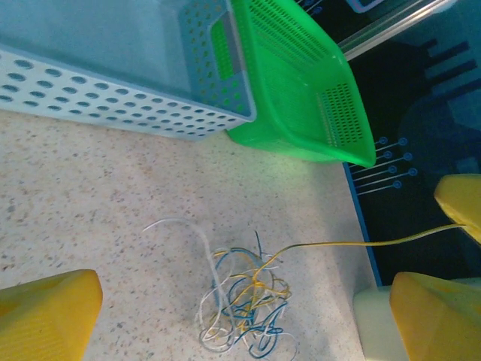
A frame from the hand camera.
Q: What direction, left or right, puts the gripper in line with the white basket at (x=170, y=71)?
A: left
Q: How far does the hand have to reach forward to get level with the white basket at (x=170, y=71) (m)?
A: 0.31m
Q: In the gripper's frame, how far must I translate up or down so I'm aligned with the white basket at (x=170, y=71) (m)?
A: 0.03m up
